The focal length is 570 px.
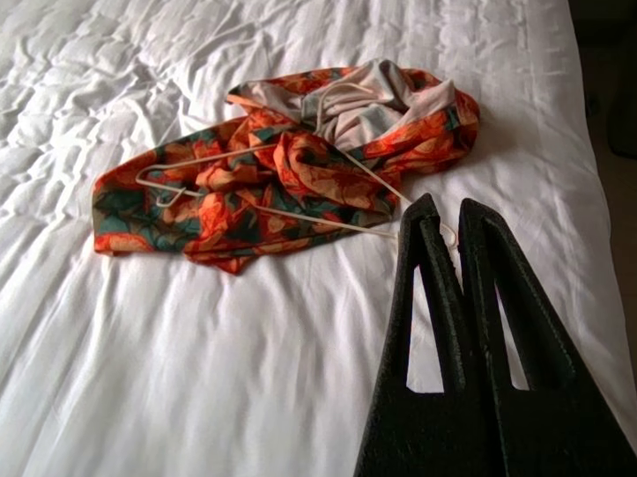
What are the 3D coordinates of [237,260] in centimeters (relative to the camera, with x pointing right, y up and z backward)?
(-9.0, -2.5, -67.3)

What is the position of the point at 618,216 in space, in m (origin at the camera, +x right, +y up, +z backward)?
(0.766, 0.056, -1.352)

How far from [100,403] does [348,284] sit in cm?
27.0

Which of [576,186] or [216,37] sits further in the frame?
[216,37]

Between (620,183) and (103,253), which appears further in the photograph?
(620,183)

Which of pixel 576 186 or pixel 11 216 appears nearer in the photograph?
pixel 576 186

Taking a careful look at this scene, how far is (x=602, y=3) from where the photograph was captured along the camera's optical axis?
1.669 meters

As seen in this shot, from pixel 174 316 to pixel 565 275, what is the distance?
428mm

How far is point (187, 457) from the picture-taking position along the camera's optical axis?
0.549 meters

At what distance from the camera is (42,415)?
0.596 meters

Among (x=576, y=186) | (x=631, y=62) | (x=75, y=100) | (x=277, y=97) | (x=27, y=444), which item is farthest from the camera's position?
(x=631, y=62)

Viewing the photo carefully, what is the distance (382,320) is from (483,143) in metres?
0.303

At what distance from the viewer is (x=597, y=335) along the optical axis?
1.814ft

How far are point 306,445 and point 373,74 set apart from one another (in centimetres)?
48.0

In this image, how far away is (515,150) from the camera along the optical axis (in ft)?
2.356

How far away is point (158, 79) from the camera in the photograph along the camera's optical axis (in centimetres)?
92.7

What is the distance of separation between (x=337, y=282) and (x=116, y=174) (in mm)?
316

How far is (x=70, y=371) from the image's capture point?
2.039 feet

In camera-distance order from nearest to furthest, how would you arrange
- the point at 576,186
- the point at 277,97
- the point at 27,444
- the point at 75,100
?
the point at 27,444 < the point at 576,186 < the point at 277,97 < the point at 75,100

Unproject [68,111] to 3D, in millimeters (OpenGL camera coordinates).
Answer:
(-363, 188, -903)

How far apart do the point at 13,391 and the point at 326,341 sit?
1.027ft

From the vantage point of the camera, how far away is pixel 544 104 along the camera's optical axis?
777 mm

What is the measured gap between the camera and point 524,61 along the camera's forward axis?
0.842 meters
